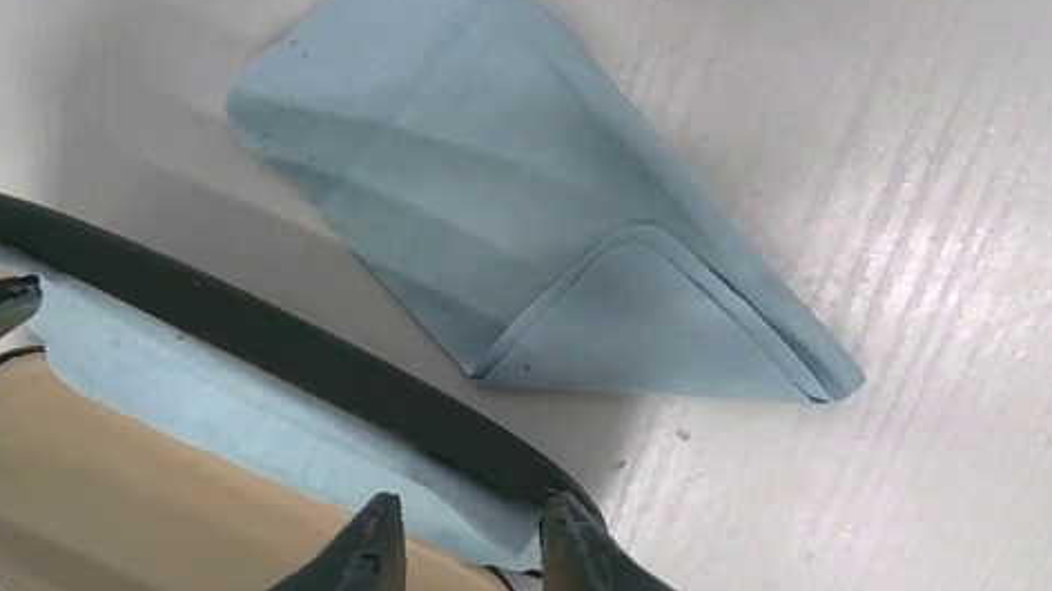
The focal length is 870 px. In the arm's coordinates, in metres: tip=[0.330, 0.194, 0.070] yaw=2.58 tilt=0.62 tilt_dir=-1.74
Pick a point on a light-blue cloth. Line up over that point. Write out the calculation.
Light-blue cloth: at (440, 117)
Spot straight below the gripper: (486, 489)
Error right in the image ≈ -0.023 m
Error up in the image ≈ 0.065 m
Image right, in the arm's axes = (cos(yaw), sin(yaw)) = (cos(2.58), sin(2.58)) = (-0.846, 0.533)
Image up, in the arm's axes = (-sin(yaw), cos(yaw)) = (-0.533, -0.846)
Move = error right × image right + error up × image up = -0.023 × (-0.846, 0.533) + 0.065 × (-0.533, -0.846) = (-0.015, -0.067) m
Target = tip + move = (0.330, 0.194) + (-0.015, -0.067) = (0.315, 0.127) m
Length of the move = √((-0.015)² + (-0.067)²) = 0.069 m
Lined up to begin with (within 0.02 m)? 0.069 ≥ 0.02, so no
